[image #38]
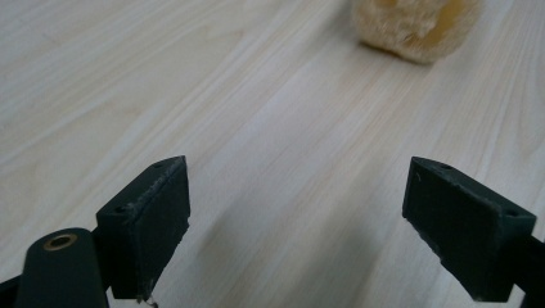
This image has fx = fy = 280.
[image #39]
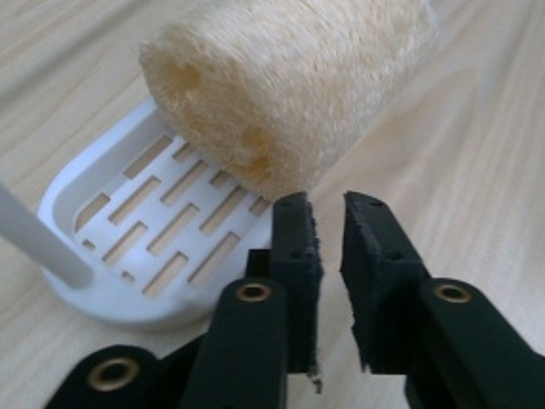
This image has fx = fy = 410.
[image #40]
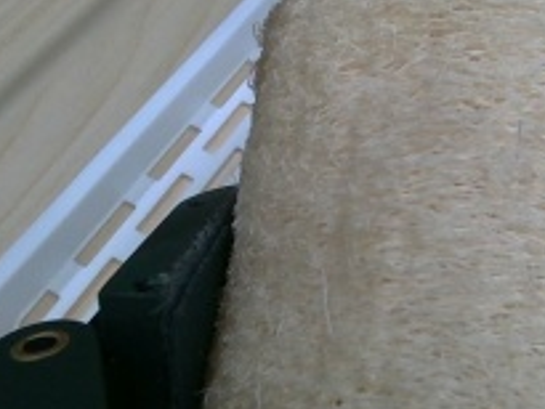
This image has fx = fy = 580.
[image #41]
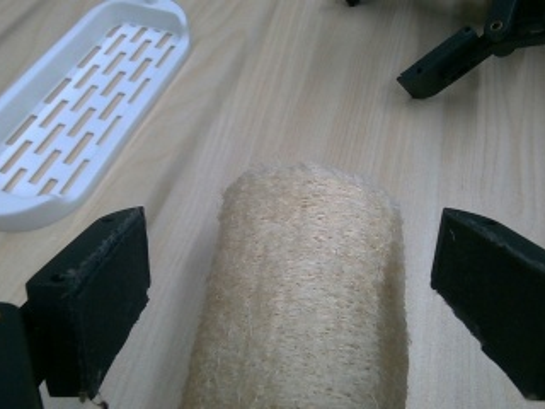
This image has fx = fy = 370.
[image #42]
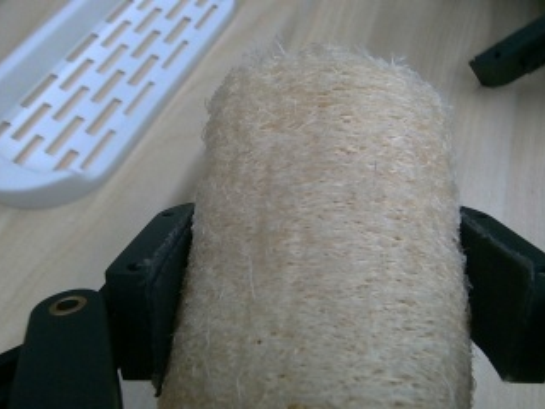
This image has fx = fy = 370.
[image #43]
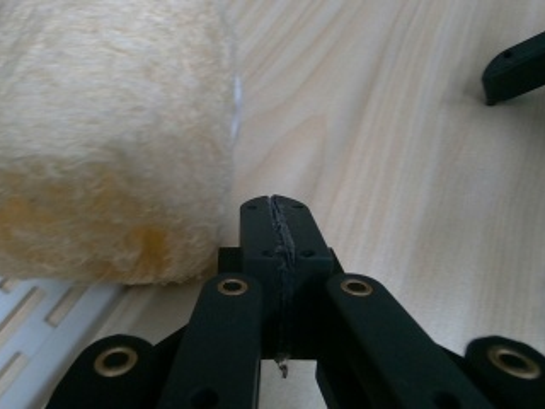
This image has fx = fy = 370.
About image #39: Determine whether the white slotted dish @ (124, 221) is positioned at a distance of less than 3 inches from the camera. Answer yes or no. no
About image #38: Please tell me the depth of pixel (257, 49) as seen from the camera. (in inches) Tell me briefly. Somewhere near 7 inches.
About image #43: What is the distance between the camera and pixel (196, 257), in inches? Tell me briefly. About 3 inches from the camera.
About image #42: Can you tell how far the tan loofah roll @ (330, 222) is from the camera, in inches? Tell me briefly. Its depth is about 2 inches.
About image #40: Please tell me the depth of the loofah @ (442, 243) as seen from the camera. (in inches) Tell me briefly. Roughly 2 inches from the viewpoint.
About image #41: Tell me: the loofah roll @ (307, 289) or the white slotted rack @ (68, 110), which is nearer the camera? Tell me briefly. The loofah roll is nearer.
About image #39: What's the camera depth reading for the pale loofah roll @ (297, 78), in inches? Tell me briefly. Approximately 4 inches.
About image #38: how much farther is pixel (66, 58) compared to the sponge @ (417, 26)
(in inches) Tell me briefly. Roughly 1 inch farther from the camera.
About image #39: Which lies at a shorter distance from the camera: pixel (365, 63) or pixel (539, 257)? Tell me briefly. Should be pixel (365, 63).
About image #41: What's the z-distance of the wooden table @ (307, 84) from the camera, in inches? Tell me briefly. About 9 inches.
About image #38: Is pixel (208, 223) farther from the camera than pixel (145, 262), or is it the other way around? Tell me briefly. Farther: pixel (208, 223)
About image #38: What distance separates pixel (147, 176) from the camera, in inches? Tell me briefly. Maybe 3 inches.
